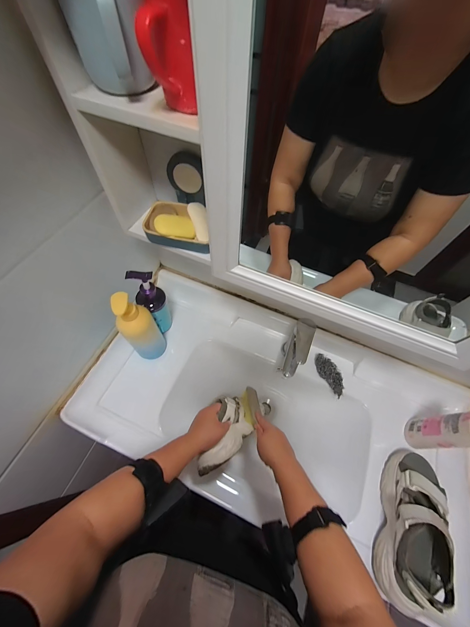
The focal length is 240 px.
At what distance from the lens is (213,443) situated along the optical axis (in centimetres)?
46.9

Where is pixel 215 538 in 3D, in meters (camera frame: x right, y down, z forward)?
(-0.034, 0.388, 0.417)

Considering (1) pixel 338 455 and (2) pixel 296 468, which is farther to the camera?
(1) pixel 338 455

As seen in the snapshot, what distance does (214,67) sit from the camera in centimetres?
19.8

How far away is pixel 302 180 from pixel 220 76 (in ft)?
1.67

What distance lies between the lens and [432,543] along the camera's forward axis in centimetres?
44.9

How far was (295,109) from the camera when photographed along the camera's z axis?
1.881 ft

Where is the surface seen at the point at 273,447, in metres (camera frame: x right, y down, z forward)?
(0.076, 0.265, 0.479)

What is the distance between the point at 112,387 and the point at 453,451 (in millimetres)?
819

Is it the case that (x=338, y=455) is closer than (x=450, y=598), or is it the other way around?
(x=450, y=598)

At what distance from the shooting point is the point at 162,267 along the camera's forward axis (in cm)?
73.0

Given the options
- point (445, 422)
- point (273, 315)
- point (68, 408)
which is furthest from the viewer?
point (273, 315)

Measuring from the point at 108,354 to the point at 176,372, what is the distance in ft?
0.58

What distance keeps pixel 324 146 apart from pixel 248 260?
35.0 centimetres

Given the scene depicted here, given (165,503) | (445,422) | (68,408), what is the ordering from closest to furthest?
(165,503) < (445,422) < (68,408)

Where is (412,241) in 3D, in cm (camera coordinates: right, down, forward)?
(41.8, -17.0, 56.8)

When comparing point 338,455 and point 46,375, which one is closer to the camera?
point 46,375

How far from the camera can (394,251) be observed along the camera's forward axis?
23.05 inches

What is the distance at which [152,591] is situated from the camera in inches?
8.87

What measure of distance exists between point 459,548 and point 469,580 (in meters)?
0.04

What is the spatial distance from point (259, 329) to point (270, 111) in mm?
546

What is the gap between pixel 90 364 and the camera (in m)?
0.59

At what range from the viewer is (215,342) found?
689 mm
